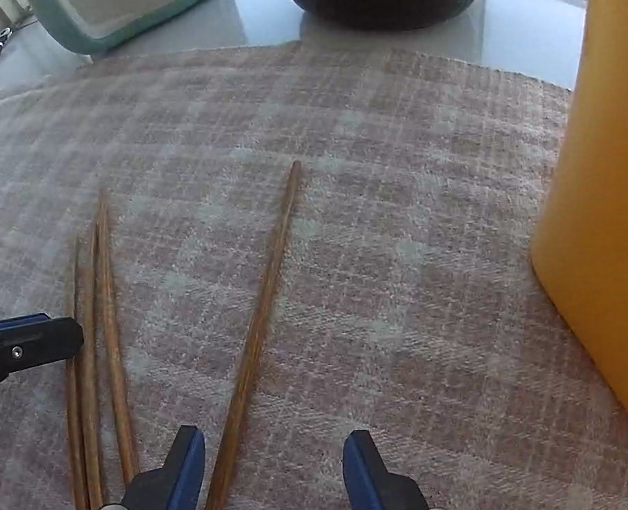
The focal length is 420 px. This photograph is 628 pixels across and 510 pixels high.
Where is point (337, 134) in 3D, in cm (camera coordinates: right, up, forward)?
(1.3, 6.3, 21.2)

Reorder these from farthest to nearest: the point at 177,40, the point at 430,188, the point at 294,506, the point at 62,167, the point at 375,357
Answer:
1. the point at 177,40
2. the point at 62,167
3. the point at 430,188
4. the point at 375,357
5. the point at 294,506

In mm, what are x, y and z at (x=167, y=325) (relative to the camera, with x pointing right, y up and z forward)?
(-63, -30, 172)

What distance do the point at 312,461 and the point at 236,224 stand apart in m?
0.111

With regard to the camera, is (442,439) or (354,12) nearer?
(442,439)

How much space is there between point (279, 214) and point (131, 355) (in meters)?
0.092

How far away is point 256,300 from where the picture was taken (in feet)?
0.562

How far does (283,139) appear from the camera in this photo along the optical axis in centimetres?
21.7

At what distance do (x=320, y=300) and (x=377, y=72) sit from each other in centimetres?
15.0

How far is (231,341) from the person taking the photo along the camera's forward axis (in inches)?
6.46

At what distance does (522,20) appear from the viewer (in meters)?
0.262

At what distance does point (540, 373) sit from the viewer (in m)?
0.138

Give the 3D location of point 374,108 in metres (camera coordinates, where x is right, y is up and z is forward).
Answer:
(0.034, 0.081, 0.219)

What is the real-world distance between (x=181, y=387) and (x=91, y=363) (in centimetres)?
5.0

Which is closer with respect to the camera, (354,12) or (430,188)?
(430,188)

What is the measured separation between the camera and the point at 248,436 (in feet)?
0.470

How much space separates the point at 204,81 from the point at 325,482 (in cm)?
24.9

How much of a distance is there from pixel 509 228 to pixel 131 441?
184 mm

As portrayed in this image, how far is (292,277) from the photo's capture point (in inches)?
6.86

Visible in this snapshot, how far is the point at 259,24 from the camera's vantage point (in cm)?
29.6

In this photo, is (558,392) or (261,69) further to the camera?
(261,69)

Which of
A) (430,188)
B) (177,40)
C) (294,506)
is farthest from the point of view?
(177,40)

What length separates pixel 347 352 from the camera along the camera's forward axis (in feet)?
0.507
